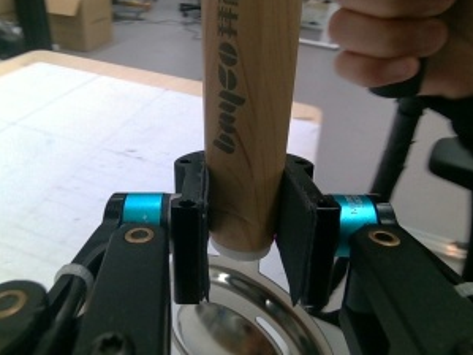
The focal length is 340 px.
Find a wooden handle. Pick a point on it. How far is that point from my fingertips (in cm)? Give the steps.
Where the fingertips would meet: at (236, 187), depth ≈ 11.4 cm
Wooden handle: at (250, 10), depth ≈ 7.6 cm
Forward = object depth - fingertip depth = 7.6 - 11.4 = -3.8 cm
Right of the fingertips ≈ 0.0 cm
Down from the fingertips ≈ -4.2 cm
Total distance = sqrt(forward^2 + right^2 + down^2) = sqrt((-3.8)^2 + 0.0^2 + (-4.2)^2) = 5.7 cm
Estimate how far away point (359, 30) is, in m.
0.166
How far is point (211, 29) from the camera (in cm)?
8.1
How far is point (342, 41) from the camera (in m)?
0.176
